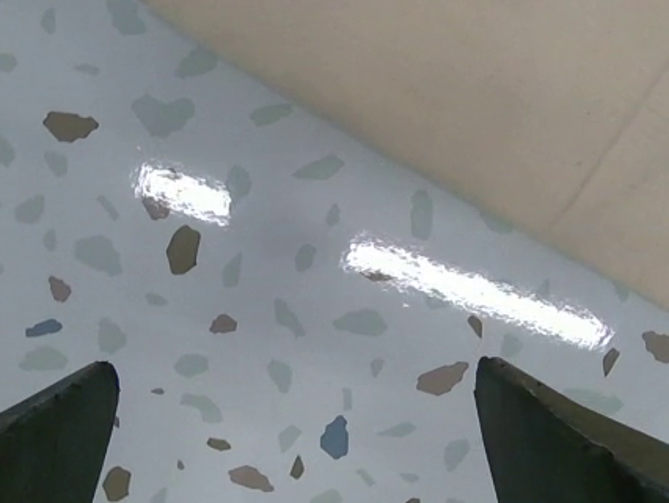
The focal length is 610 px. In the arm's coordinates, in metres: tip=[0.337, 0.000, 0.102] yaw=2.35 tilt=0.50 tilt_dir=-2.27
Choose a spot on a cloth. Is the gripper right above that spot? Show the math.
Cloth: pixel (509, 41)
Where the gripper would land: (317, 252)
Error right in the image ≈ 0.065 m
Error up in the image ≈ 0.075 m
Image right, in the arm's axes = (cos(yaw), sin(yaw)) = (cos(2.35), sin(2.35)) = (-0.703, 0.711)
Image up, in the arm's axes = (-sin(yaw), cos(yaw)) = (-0.711, -0.703)
Move = error right × image right + error up × image up = 0.065 × (-0.703, 0.711) + 0.075 × (-0.711, -0.703) = (-0.099, -0.007) m
Goal = tip + move = (0.337, 0.000) + (-0.099, -0.007) = (0.238, -0.007) m
Length of the move = √((-0.099)² + (-0.007)²) = 0.099 m
Lined up (within 0.02 m)? 0.099 ≥ 0.02, so no
